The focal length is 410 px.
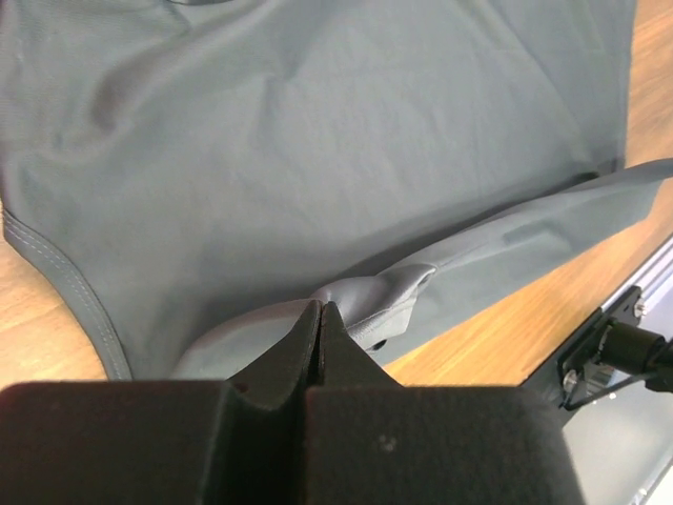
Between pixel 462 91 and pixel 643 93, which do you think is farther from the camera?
pixel 643 93

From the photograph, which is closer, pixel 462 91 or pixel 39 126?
pixel 39 126

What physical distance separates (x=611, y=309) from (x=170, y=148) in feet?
1.91

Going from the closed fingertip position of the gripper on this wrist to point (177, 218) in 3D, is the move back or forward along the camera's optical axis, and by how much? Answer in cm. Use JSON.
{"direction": "forward", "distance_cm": 8.1}

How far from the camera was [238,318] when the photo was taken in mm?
259

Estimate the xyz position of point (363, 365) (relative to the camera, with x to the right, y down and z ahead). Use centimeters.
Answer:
(0.5, 2.3, 8.6)

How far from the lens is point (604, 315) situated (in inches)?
21.51

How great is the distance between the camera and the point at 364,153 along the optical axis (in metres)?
0.29

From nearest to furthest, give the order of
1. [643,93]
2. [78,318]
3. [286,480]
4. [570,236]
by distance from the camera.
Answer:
[286,480] < [78,318] < [570,236] < [643,93]

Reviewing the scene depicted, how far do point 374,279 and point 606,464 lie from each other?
64.6cm

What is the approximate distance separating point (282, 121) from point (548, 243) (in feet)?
1.02

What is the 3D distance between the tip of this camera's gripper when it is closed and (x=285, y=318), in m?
0.12

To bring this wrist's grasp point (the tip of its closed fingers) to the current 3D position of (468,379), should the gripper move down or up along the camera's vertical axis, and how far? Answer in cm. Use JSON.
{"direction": "down", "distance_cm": 10.4}

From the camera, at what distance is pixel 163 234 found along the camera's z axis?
0.23 meters

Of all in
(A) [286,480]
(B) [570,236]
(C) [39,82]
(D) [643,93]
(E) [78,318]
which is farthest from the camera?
(D) [643,93]

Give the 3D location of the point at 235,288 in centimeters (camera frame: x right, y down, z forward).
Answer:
(-6.5, 1.9, 25.7)

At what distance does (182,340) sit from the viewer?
246mm

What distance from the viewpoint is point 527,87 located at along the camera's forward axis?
0.37 meters

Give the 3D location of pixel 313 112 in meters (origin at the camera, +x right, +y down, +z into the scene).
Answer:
(-0.016, -0.092, 0.261)

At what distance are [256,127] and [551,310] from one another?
404 millimetres

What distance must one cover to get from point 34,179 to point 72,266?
0.04 m

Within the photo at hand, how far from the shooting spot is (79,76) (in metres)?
0.19

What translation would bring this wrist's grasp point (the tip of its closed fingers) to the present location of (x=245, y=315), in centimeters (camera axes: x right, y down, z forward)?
(-5.3, 1.8, 11.3)

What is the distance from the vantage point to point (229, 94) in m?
0.23

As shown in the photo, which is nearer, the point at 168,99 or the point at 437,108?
the point at 168,99

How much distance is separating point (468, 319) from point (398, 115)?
20.5 centimetres

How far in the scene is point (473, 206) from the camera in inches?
14.26
